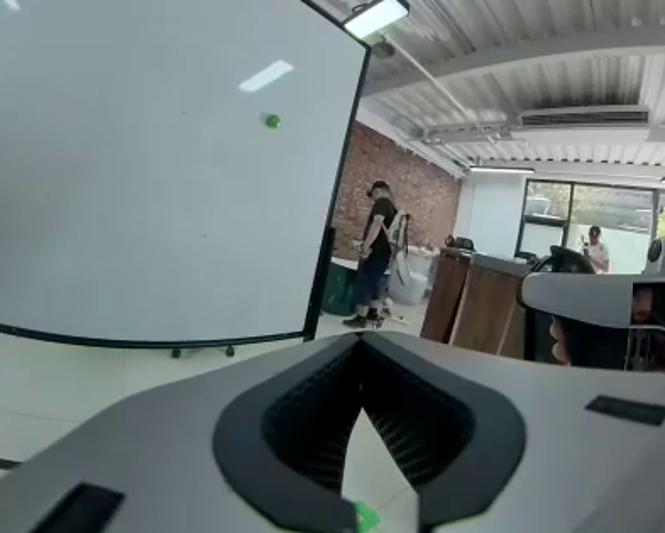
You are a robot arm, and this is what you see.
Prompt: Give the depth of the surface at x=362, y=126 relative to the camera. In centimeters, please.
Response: 322

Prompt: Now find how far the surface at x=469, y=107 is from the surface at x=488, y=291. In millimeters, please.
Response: 2603

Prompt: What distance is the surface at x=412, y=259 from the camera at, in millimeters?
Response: 4168

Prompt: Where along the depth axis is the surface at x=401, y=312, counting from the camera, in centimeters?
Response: 377

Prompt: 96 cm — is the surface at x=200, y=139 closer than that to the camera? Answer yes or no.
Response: Yes

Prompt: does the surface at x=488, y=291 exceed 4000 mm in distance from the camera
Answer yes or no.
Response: No

